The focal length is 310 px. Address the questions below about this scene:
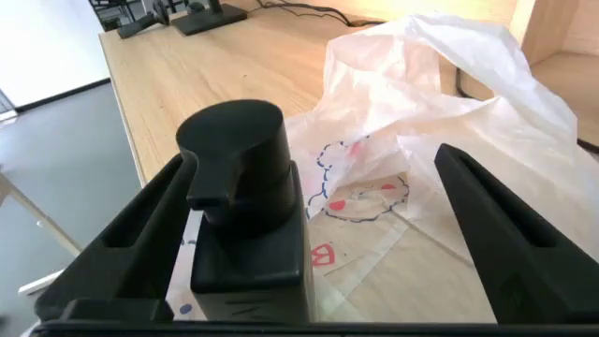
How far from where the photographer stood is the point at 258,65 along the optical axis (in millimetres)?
488

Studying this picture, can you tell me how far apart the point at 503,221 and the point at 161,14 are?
0.97 m

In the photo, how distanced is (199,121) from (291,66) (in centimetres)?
39.6

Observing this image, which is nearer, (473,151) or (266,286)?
(266,286)

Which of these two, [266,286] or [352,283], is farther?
[352,283]

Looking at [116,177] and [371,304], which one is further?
[116,177]

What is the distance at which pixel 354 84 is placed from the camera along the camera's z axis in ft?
0.76

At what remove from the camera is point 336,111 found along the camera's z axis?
0.24 meters

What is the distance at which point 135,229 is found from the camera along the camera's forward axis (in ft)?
0.27

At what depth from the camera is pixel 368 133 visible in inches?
8.92

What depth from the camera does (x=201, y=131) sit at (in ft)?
0.29

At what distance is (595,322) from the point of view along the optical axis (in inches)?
2.38

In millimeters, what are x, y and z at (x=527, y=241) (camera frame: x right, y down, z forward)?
(57, 18, 75)

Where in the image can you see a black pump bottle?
(245,215)

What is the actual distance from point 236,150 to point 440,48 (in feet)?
0.63

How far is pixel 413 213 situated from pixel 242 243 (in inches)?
6.24

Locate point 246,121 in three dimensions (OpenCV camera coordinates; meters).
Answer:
(-0.015, -0.014, 0.089)

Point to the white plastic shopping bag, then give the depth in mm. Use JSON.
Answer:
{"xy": [422, 103], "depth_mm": 215}

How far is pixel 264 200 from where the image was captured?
0.294 feet
